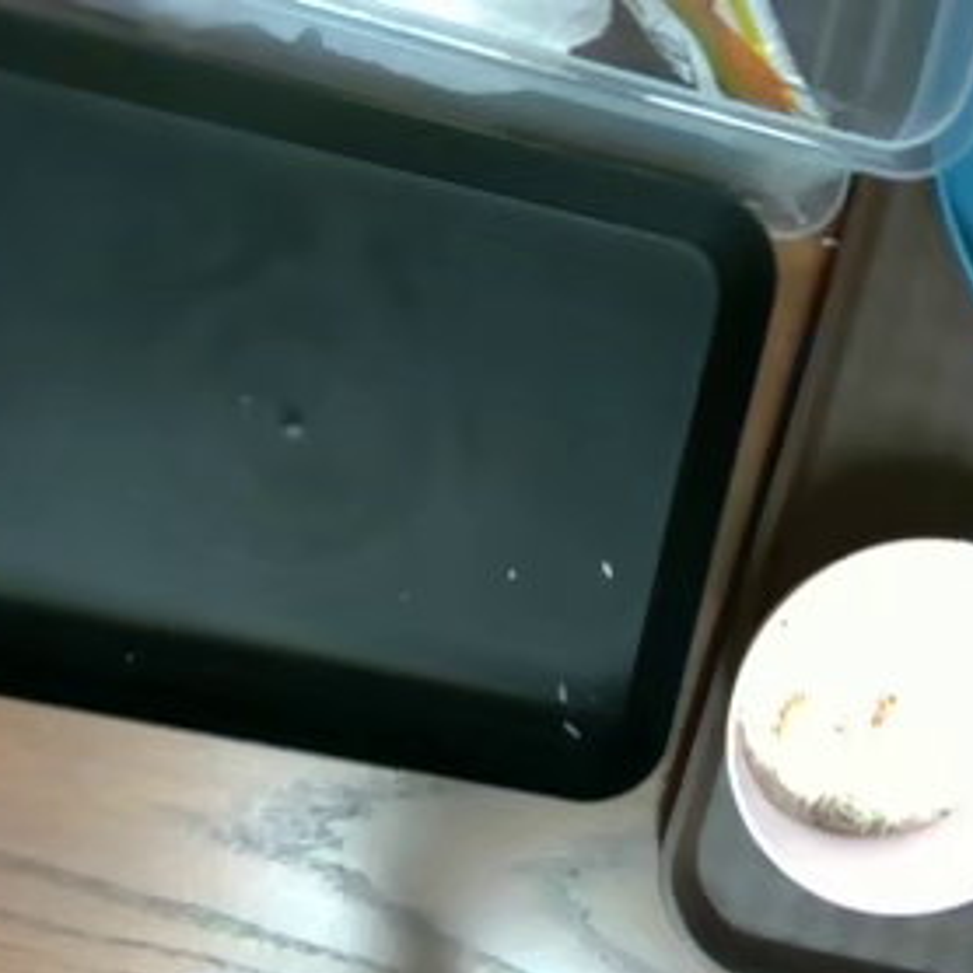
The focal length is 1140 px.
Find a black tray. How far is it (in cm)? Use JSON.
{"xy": [260, 365], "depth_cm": 35.7}
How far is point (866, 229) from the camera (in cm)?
36.6
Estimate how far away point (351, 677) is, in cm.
37.8
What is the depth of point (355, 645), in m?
0.377
